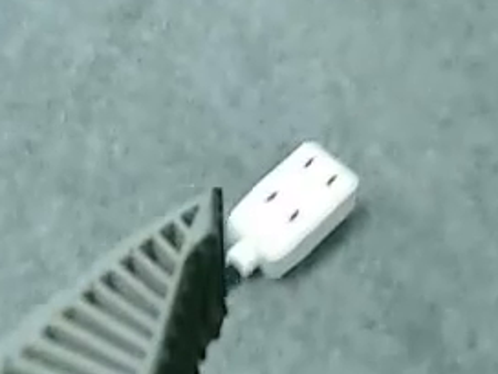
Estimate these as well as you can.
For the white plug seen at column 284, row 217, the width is 3.2 cm.
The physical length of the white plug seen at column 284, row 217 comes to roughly 5.9 cm.
